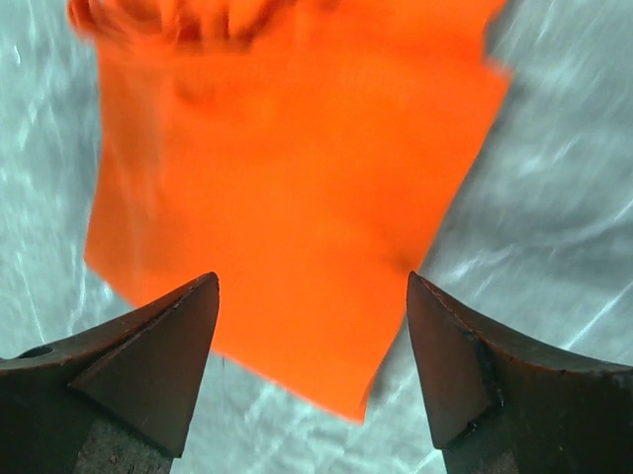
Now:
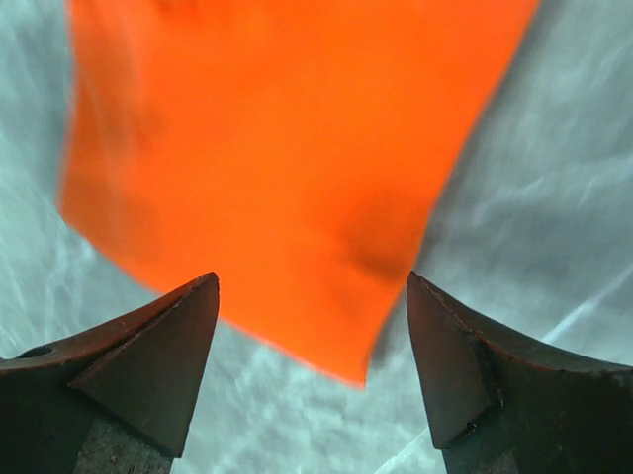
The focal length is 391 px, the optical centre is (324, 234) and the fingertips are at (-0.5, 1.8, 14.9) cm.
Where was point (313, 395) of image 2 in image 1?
[316, 429]
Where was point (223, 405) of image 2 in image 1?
[232, 437]
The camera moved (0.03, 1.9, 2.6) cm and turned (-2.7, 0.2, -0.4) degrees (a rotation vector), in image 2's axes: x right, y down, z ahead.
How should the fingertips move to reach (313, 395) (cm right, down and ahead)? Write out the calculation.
Same point in image 1: (316, 429)
Lens distortion: small, but the parallax is too slight for a reliable depth
Depth ≈ 24.3 cm
Right of the camera = (x - centre x) × depth / focal length = (313 - 324) × 24.3 / 391 = -0.7 cm
Down from the camera = (y - centre y) × depth / focal length = (395 - 234) × 24.3 / 391 = 10.0 cm
From the fingertips = (right, down, depth) - fingertips = (-0.7, 10.0, 24.3) - (-0.5, 1.8, 14.9) = (-0.2, 8.2, 9.4) cm
Would the fingertips close on that exact spot? no
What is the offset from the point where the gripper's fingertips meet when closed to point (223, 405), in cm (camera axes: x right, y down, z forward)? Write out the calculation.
Same point in image 1: (232, 437)
Lens distortion: small
With the camera's turn undone = (232, 437) rotated by (2.7, -0.2, 0.4) degrees = (231, 414)
Shift in y = 414 - 405 = 9 px, too small to triangulate
Depth ≈ 28.4 cm
Right of the camera = (x - centre x) × depth / focal length = (223 - 324) × 28.4 / 391 = -7.3 cm
Down from the camera = (y - centre y) × depth / focal length = (405 - 234) × 28.4 / 391 = 12.4 cm
From the fingertips = (right, down, depth) - fingertips = (-7.3, 12.4, 28.4) - (-0.5, 1.8, 14.9) = (-6.8, 10.6, 13.5) cm
Would the fingertips close on that exact spot? no
